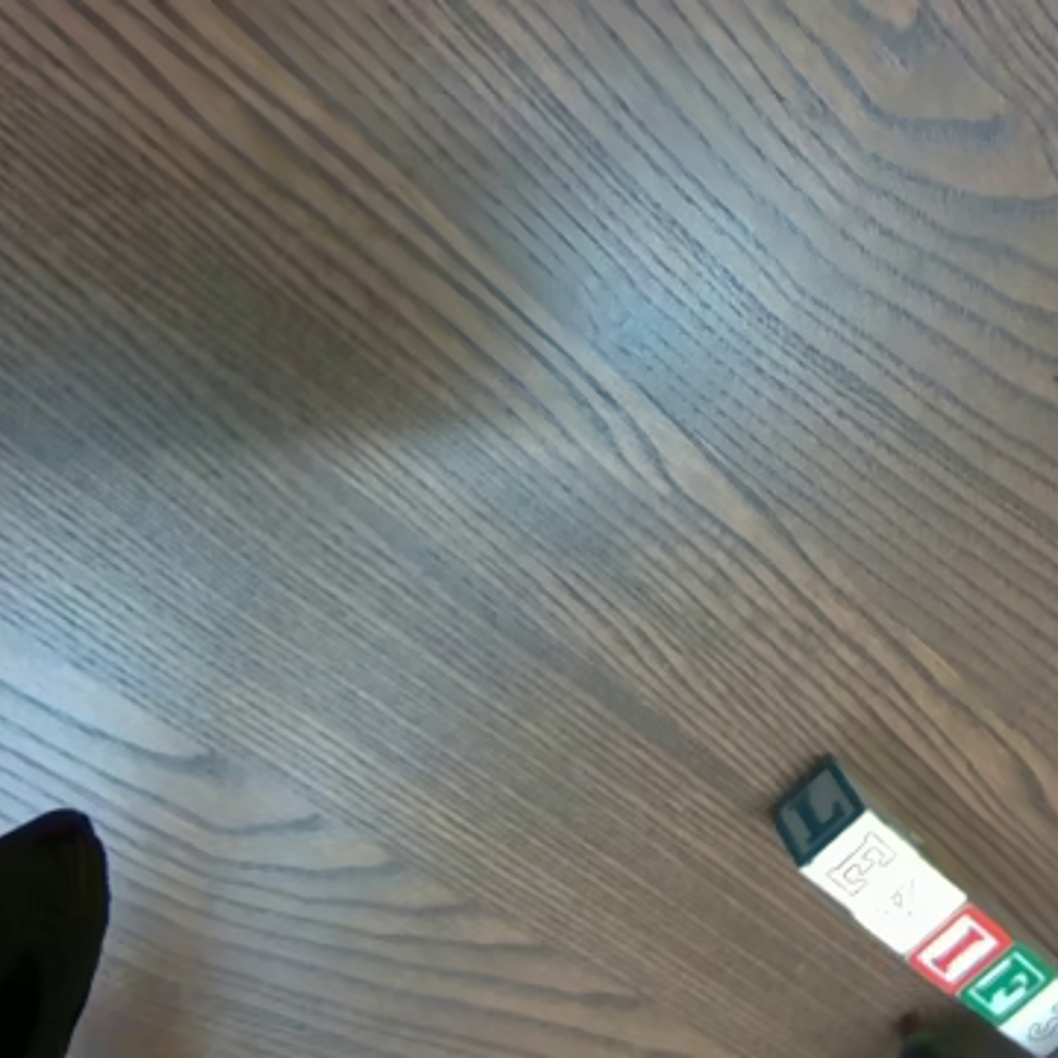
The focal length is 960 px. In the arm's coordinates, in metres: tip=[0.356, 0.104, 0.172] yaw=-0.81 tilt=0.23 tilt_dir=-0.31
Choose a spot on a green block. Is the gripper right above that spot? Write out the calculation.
Green block: at (1003, 988)
Where the gripper would land: (457, 434)
Gap right in the image ≈ 0.184 m
Gap up in the image ≈ -0.203 m
Image right, in the arm's axes = (cos(yaw), sin(yaw)) = (cos(-0.81), sin(-0.81)) = (0.689, -0.724)
Image up, in the arm's axes = (-sin(yaw), cos(yaw)) = (0.724, 0.689)
Move = gap right × image right + gap up × image up = 0.184 × (0.689, -0.724) + (-0.203) × (0.724, 0.689) = (-0.020, -0.273) m
Target = tip + move = (0.356, 0.104) + (-0.020, -0.273) = (0.336, -0.169) m
Distance to move = √((-0.020)² + (-0.273)²) = 0.274 m
Lined up (within 0.02 m)? 0.274 ≥ 0.02, so no
